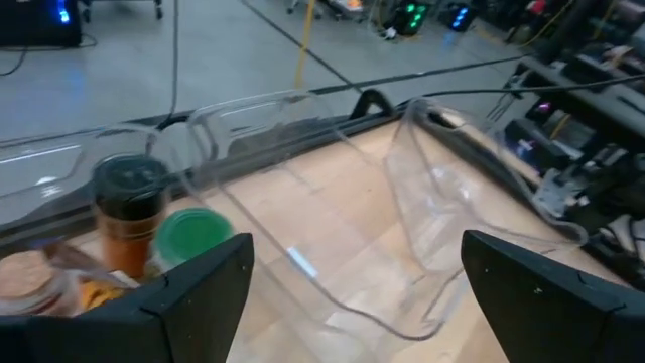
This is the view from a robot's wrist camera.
Q1. teleop check: sideways distance from claw to the dark-lidded jar at [131, 211]?
A1. 131 millimetres left or so.

Q2. how far forward along the gripper's pointing direction is the dark-lidded jar at [131, 211] relative to the finger tips
A2. I'd say 87 millimetres.

